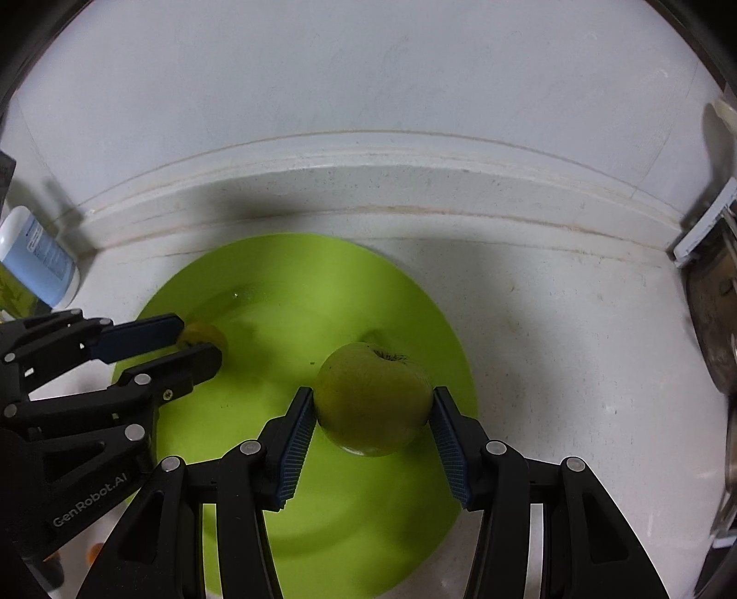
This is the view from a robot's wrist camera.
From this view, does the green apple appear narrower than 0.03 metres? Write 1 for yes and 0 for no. 0
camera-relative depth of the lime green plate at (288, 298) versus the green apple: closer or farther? farther
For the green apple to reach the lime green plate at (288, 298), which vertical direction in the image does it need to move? up
